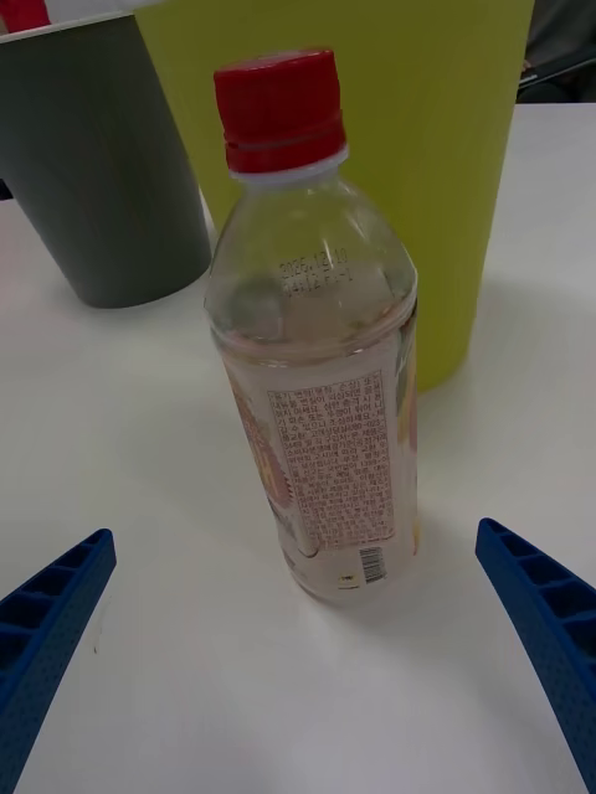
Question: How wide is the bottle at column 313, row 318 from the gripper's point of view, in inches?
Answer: The estimated width of the bottle at column 313, row 318 is 2.3 in.

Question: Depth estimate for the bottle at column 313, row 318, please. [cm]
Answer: In camera coordinates, the bottle at column 313, row 318 has a depth of 12.7 cm.

